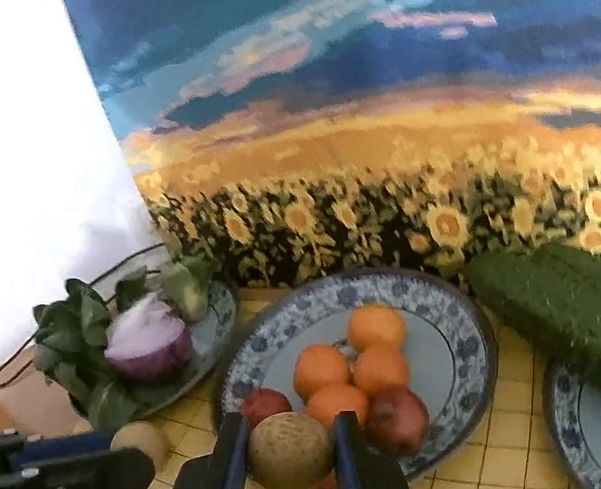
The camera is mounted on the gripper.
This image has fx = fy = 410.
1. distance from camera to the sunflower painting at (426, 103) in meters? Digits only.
0.229
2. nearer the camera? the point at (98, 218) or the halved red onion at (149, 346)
halved red onion at (149, 346)
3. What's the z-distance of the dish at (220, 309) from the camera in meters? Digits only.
0.346
